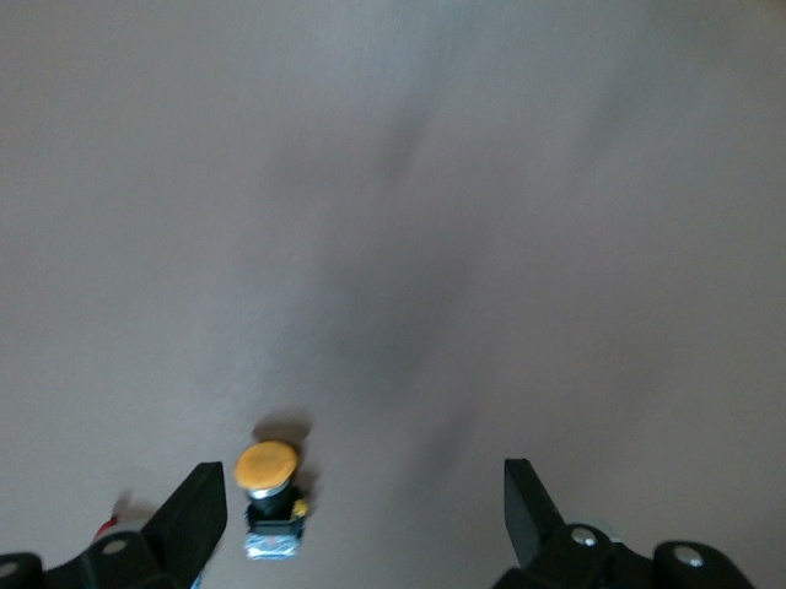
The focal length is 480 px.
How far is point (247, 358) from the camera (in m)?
0.296
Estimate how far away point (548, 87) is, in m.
0.236
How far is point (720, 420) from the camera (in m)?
0.309
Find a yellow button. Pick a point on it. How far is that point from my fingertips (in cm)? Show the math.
Where the fingertips would meet: at (364, 469), depth ≈ 16.4 cm
Yellow button: at (265, 465), depth ≈ 29.7 cm
Forward = object depth − fingertip depth = 29.7 − 16.4 = 13.3 cm
Right of the fingertips ≈ -7.1 cm
Down from the fingertips ≈ 4.6 cm
Straight-line distance = √(forward² + right² + down²) = √(13.3² + (-7.1)² + 4.6²) = 15.8 cm
